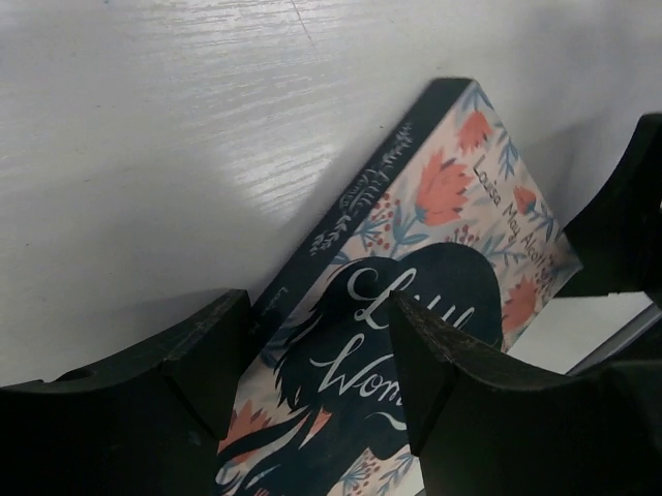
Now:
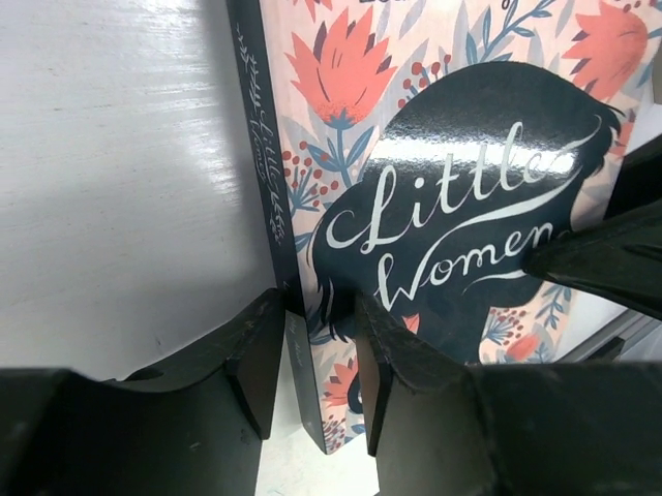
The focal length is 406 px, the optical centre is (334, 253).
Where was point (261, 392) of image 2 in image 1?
on the gripper
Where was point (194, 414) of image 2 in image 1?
on the gripper
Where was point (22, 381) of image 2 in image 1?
on the gripper
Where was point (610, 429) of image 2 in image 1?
on the gripper
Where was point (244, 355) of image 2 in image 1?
on the gripper
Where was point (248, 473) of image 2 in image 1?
on the gripper
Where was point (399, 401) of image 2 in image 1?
on the gripper
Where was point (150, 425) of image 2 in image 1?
on the gripper
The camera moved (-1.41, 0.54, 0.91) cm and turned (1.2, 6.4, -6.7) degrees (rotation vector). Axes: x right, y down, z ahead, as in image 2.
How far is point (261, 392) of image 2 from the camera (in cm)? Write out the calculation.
Match in image 1: it moves with the camera, so can't triangulate
Depth by eye ≈ 11.2 cm
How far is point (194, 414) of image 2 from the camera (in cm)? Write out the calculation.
Match in image 1: it moves with the camera, so can't triangulate
Depth by eye ≈ 6.0 cm
